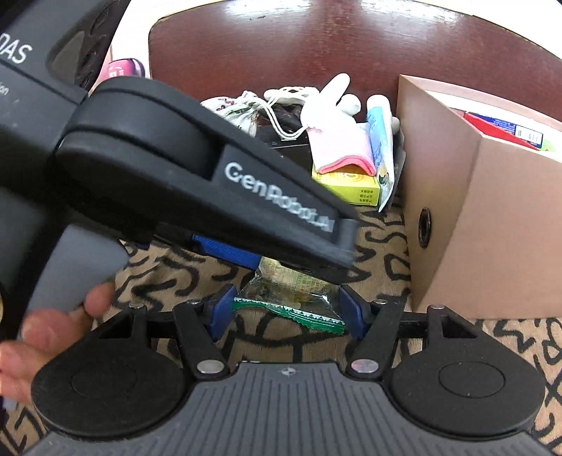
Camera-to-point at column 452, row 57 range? 24.0 centimetres
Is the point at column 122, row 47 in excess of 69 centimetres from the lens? no
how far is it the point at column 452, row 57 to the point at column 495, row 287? 30.4 centimetres
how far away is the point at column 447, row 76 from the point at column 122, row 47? 55.8 centimetres
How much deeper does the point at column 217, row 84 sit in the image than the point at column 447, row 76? 8.9 centimetres
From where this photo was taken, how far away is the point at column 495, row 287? 11.6 centimetres
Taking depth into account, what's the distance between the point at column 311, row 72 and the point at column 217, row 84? 14.3 centimetres
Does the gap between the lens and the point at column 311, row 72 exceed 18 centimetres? yes
